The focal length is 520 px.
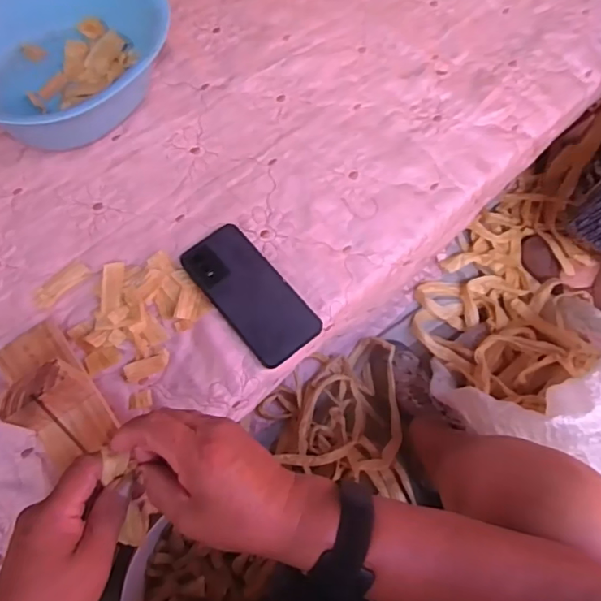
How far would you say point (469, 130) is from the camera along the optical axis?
0.679 meters

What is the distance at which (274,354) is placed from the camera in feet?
1.799

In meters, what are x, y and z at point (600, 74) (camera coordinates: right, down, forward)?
(0.386, -0.294, 0.729)

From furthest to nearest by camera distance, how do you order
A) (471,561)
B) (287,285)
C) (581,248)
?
(581,248) > (287,285) > (471,561)

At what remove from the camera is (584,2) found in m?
0.761

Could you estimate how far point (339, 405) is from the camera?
0.892m

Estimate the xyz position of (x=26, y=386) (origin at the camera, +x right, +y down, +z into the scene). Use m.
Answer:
(-0.236, 0.074, 0.420)

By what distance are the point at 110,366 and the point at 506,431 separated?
19.62 inches

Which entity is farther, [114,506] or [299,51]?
[299,51]

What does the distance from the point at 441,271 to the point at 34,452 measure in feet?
2.545

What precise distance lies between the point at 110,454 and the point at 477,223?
0.878m

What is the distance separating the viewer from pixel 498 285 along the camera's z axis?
100.8 centimetres

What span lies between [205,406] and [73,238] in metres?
0.255

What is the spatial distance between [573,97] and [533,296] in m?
0.379

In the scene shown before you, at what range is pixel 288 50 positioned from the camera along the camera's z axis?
0.709 metres

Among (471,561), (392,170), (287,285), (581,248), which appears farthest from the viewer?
(581,248)

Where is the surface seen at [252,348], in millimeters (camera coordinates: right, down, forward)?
(-52, 51, 548)

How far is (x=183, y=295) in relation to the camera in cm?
56.0

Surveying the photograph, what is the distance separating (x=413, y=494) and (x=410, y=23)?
70.5 cm

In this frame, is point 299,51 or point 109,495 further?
point 299,51

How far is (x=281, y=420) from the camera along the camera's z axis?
89.1cm

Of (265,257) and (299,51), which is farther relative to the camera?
(299,51)

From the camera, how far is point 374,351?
36.76 inches
